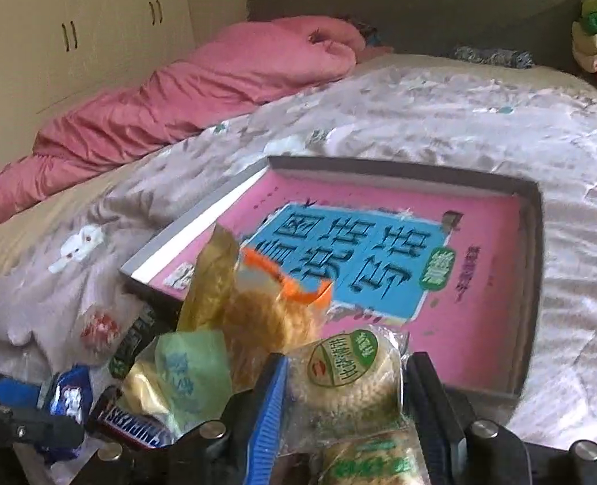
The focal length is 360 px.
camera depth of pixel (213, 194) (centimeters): 36
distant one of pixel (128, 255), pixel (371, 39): pixel (371, 39)
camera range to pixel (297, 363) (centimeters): 11
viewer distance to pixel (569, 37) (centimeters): 122
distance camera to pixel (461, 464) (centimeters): 6
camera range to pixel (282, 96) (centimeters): 92
